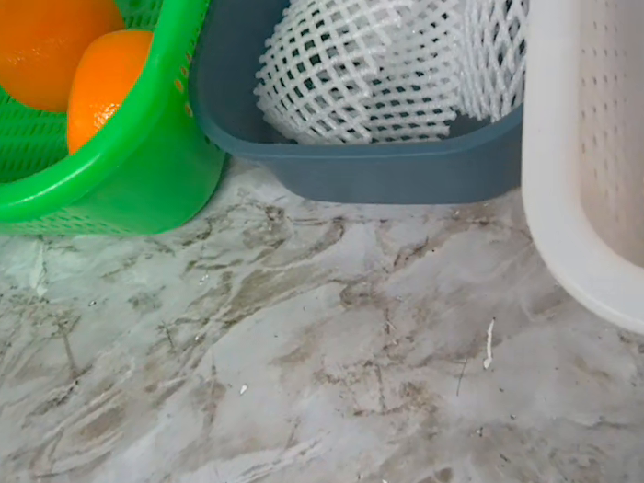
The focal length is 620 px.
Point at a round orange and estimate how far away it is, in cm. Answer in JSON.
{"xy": [113, 63], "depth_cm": 27.6}
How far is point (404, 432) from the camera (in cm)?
24.7
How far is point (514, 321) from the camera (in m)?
0.253
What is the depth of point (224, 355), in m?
0.285
